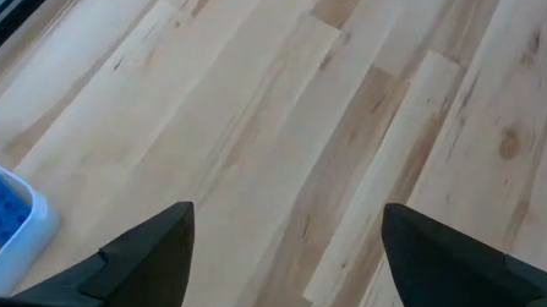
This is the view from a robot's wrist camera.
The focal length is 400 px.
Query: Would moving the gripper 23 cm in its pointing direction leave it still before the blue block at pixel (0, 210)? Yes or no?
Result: no
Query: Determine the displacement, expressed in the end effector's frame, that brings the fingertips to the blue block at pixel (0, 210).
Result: You'd move 8.3 in to the left, 3.5 in down and 6.8 in forward.
